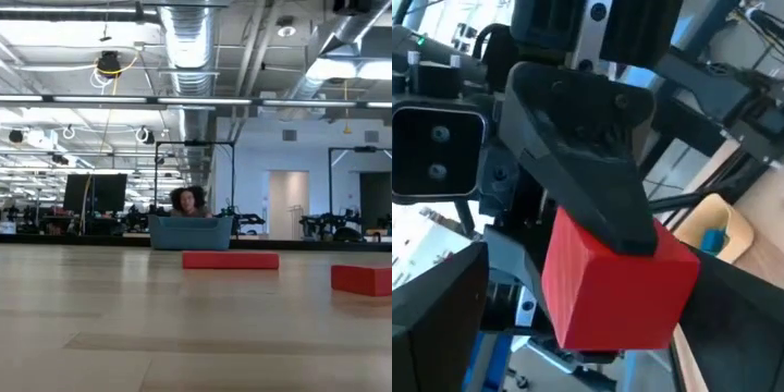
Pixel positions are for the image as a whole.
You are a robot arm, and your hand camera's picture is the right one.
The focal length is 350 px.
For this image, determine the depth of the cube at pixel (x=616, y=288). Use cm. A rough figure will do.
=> 8
